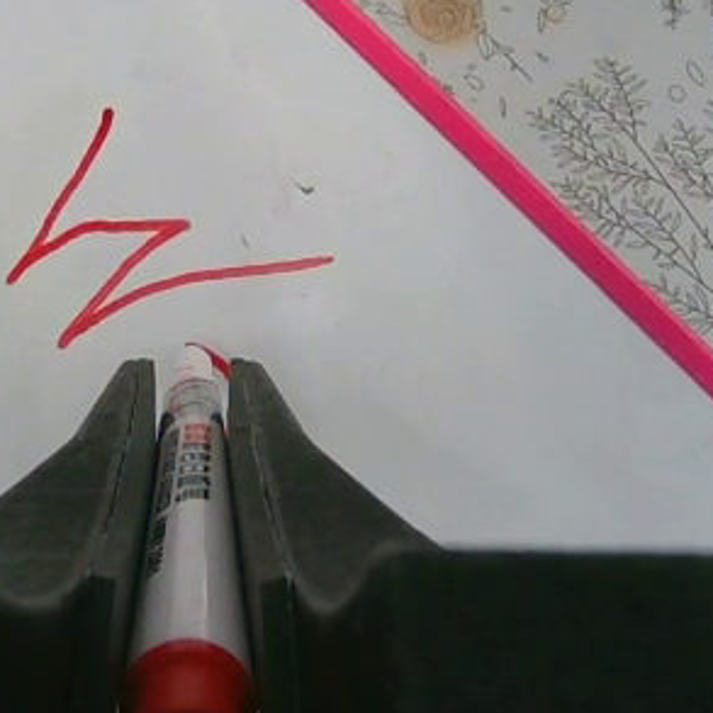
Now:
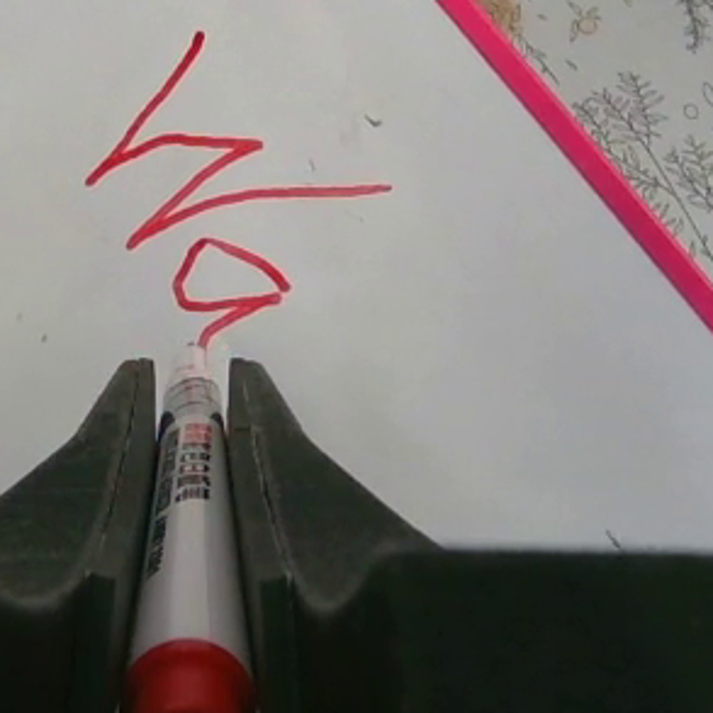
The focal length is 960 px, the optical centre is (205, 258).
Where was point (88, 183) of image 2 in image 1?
[9, 282]
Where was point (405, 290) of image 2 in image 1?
[356, 377]
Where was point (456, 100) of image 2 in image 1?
[387, 159]
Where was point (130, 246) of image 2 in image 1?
[61, 346]
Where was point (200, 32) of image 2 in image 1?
[109, 109]
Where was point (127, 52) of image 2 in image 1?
[22, 137]
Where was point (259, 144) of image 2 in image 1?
[185, 224]
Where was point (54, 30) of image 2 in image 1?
out of view
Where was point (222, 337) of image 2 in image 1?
hidden
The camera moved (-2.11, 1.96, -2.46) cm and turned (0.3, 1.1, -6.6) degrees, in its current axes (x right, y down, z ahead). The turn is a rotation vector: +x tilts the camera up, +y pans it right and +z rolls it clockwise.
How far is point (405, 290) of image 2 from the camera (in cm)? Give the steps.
In image 1: (356, 377)
Lens distortion: small
With the camera's turn undone = (356, 377) rotated by (-0.3, -1.1, 6.6) degrees = (322, 397)
Disparity in y = 397 - 290 = 107 px
Pixels from centre = 397 - 258 = 139 px
Depth = (focal length * move down - pixels from centre * move ahead) / disparity = (960 * 1.96 - 139 * (-2.46)) / 107 = (1881.6 - (-341.94)) / 107 = 2223.54 / 107 = 20.8 cm
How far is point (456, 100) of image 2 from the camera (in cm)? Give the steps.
In image 1: (387, 159)
Lens distortion: small
With the camera's turn undone = (387, 159) rotated by (-0.3, -1.1, 6.6) degrees = (378, 185)
Disparity in y = 185 - 100 = 85 px
Pixels from centre = 185 - 258 = -73 px
Depth = (focal length * move down - pixels from centre * move ahead) / disparity = (960 * 1.96 - (-73) * (-2.46)) / 85 = (1881.6 - 179.58) / 85 = 1702.02 / 85 = 20.0 cm
